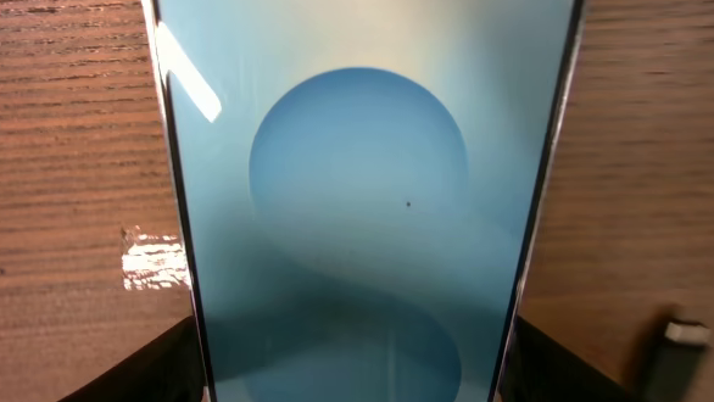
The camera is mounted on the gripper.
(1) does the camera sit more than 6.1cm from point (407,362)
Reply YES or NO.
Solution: YES
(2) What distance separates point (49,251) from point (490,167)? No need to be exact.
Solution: 10cm
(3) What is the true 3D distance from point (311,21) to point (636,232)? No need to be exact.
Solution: 9cm
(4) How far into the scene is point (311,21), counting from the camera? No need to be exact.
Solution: 6cm
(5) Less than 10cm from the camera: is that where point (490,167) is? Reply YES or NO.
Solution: YES
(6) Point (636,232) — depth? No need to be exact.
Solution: 10cm
